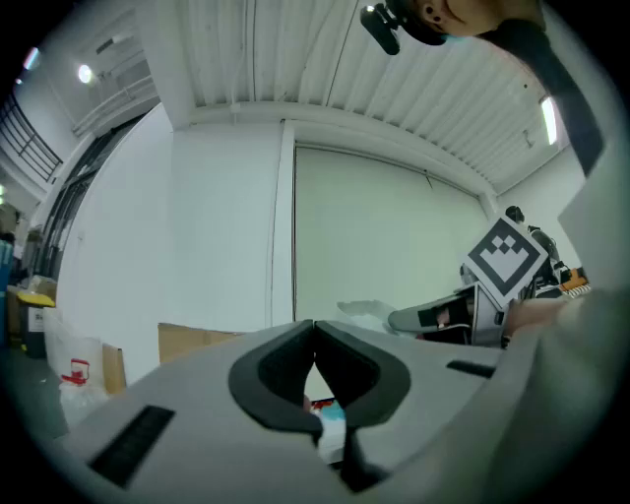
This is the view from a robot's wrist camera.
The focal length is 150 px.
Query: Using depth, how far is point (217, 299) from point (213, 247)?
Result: 27.7 cm
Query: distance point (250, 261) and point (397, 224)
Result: 134.5 cm
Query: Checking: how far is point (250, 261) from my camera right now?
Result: 73.0 cm
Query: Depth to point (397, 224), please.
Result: 135.6 cm
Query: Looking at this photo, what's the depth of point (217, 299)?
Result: 62.7 cm
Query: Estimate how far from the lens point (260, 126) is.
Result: 115.8 cm
